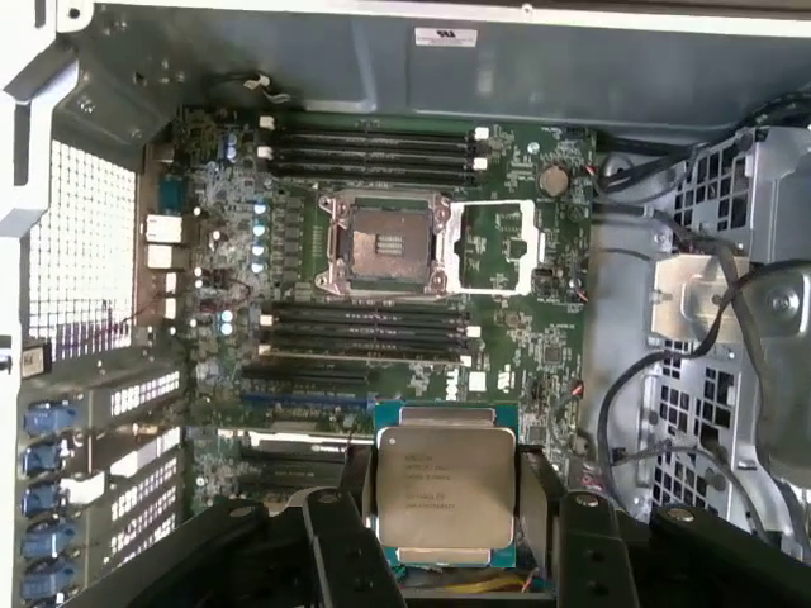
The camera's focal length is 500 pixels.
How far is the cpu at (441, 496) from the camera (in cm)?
15.6
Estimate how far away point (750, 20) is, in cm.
20.6
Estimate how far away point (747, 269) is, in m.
0.28
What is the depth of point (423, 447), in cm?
15.5
